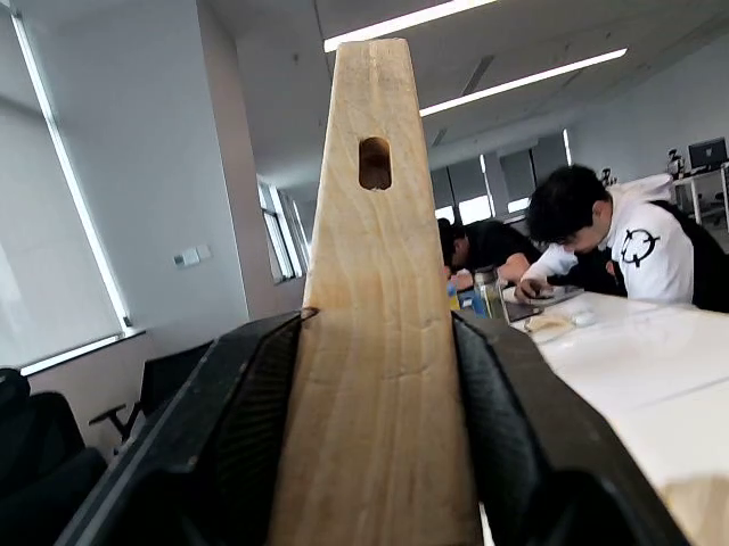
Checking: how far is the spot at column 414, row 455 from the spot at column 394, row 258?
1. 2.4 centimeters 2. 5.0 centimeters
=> 2.
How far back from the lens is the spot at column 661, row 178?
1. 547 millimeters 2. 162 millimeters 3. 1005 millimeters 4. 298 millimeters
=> 3.
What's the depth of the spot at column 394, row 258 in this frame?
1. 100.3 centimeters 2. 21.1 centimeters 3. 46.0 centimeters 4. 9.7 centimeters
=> 4.
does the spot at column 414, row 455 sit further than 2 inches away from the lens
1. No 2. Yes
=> 2.
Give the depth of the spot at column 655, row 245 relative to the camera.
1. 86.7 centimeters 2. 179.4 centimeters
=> 1.
